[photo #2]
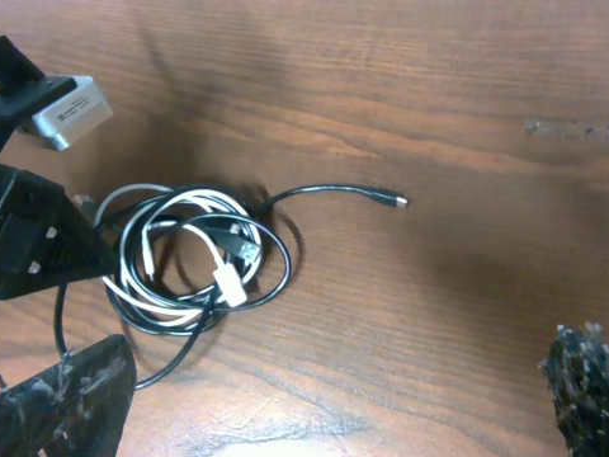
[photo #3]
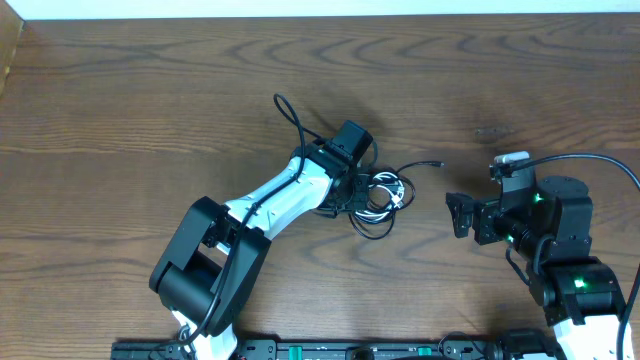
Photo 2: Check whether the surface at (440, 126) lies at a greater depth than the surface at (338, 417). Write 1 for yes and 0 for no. 1
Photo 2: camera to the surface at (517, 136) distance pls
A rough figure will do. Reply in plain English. The surface at (517, 136) lies at roughly 29cm from the camera.
